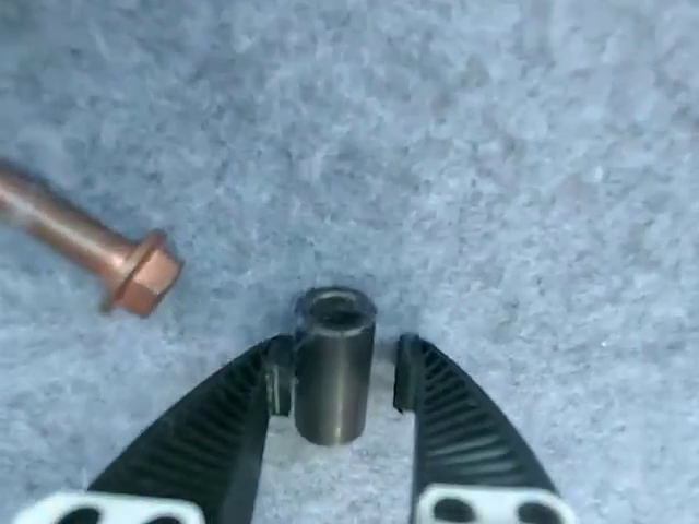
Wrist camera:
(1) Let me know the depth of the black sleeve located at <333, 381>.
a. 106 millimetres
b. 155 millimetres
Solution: a.
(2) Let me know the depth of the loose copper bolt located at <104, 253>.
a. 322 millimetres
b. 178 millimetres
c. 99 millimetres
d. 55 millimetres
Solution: c.
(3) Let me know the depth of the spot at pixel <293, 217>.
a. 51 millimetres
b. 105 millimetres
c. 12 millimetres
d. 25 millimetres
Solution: b.
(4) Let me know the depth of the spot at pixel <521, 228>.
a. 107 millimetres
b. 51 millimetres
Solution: a.
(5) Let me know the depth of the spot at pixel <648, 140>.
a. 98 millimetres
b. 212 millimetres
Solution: a.
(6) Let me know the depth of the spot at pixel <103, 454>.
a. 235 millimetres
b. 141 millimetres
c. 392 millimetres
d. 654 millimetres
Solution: b.
